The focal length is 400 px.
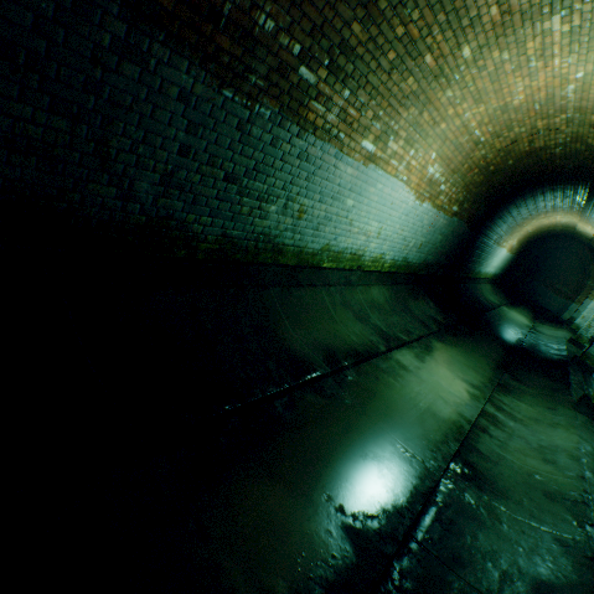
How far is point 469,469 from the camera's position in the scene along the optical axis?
4089 millimetres

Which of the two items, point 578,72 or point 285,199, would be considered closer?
point 285,199

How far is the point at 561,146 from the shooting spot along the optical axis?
8.42 metres

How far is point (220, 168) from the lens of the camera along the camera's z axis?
3747mm

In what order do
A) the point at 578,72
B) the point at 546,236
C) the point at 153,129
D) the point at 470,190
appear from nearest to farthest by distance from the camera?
1. the point at 153,129
2. the point at 578,72
3. the point at 470,190
4. the point at 546,236

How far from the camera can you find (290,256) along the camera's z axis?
5.44 meters

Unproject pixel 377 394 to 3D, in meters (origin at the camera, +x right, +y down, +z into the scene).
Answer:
(1.04, 1.27, 4.94)

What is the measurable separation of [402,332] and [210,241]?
4.37 metres

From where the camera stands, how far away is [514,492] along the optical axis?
156 inches

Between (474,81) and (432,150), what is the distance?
47.9 inches

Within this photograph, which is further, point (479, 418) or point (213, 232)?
point (479, 418)

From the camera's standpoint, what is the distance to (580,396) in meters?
7.46

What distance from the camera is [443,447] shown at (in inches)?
179

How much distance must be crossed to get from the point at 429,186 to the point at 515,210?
812 centimetres

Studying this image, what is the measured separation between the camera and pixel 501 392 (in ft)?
22.8

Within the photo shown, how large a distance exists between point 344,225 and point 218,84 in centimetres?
309

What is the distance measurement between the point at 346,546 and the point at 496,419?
4.00m

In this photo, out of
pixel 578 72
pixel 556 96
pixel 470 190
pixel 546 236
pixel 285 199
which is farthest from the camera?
pixel 546 236

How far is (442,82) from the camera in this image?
5.19m

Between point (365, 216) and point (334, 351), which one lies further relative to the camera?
point (365, 216)

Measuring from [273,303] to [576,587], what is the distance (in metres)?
3.94

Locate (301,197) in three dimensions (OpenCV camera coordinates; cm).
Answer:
(8, -117, 487)

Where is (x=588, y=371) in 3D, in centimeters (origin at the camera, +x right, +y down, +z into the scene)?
(852, 218, 1092)
